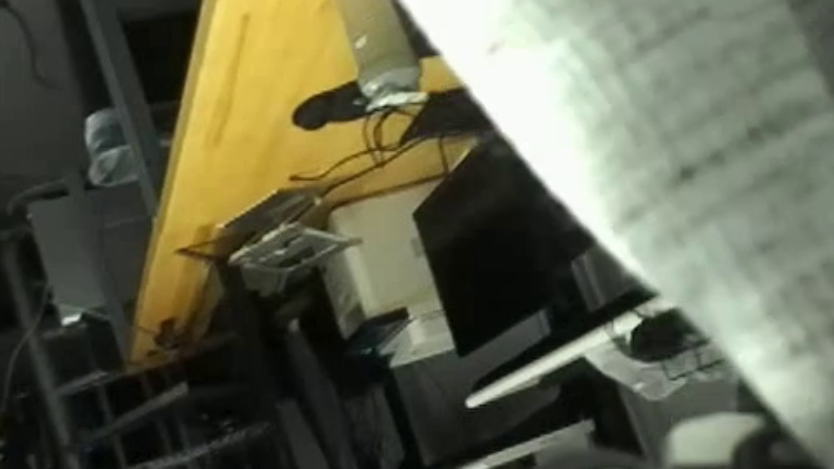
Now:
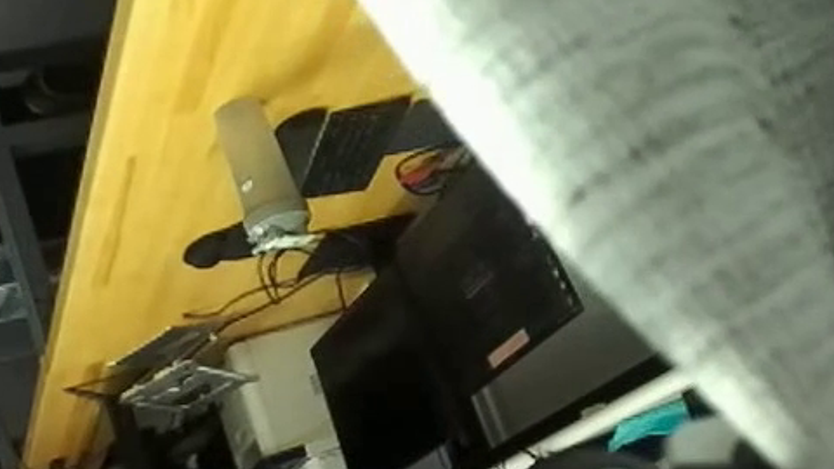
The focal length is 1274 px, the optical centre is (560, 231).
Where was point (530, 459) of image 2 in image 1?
[635, 322]
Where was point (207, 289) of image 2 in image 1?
[314, 151]
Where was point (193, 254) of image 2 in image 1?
[302, 115]
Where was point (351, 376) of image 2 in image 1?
[454, 238]
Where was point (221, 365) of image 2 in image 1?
[326, 228]
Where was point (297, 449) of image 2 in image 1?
[400, 311]
